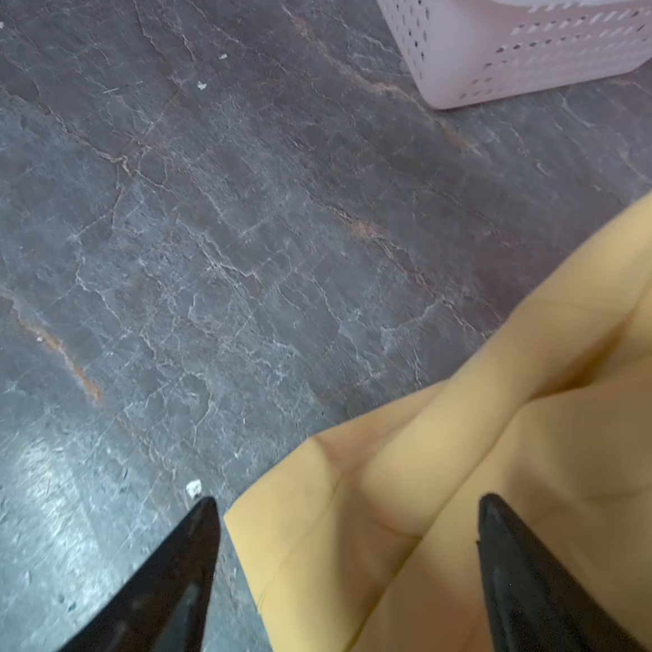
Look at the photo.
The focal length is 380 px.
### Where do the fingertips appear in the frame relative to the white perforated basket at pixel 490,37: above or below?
below

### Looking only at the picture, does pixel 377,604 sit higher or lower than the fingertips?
lower

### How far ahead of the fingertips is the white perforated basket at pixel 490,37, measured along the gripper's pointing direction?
about 17.8 cm

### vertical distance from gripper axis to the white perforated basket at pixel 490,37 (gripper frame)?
up by 11.8 cm

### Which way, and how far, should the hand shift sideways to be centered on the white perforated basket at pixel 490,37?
right by 7.6 cm

